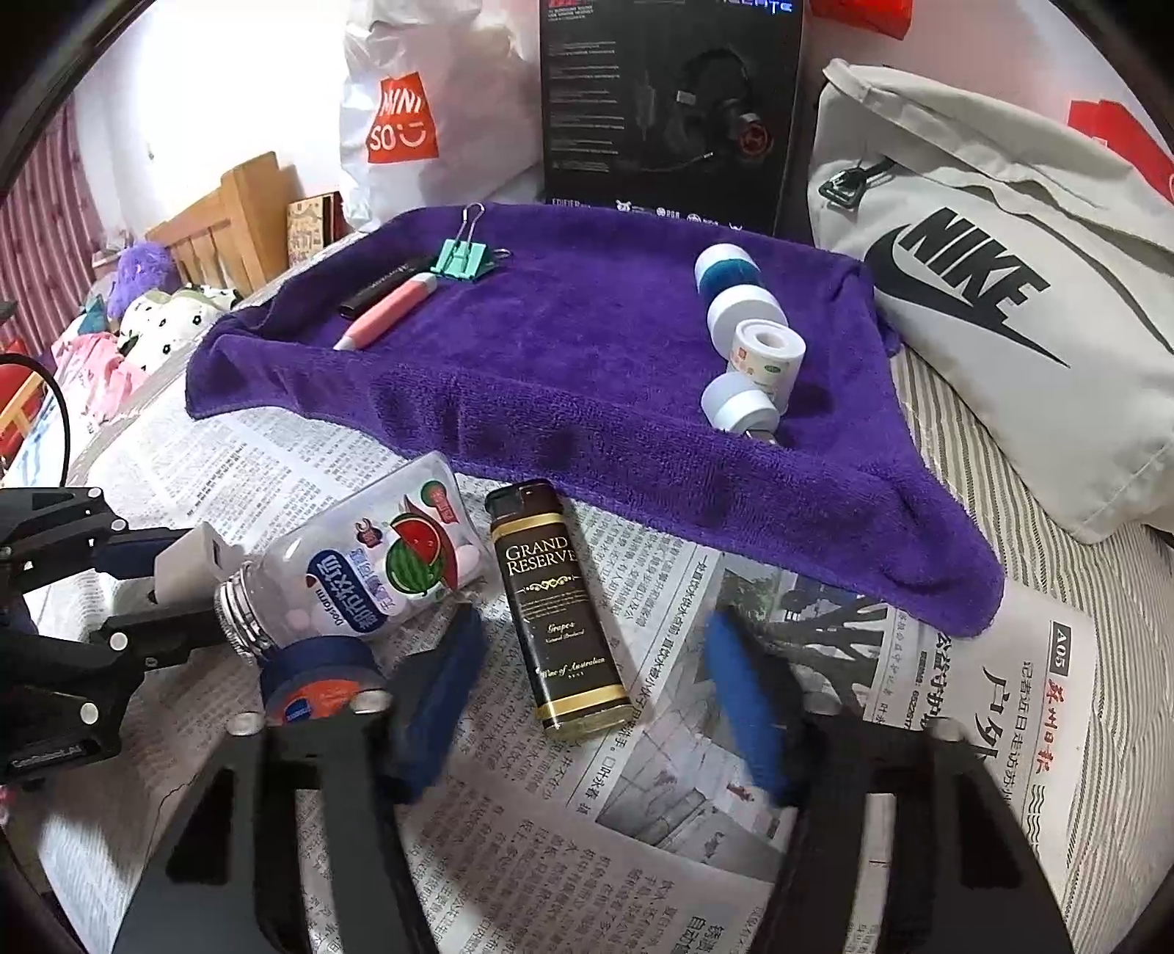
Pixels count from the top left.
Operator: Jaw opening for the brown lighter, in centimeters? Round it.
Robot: 2cm
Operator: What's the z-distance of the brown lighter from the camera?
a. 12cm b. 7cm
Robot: a. 12cm
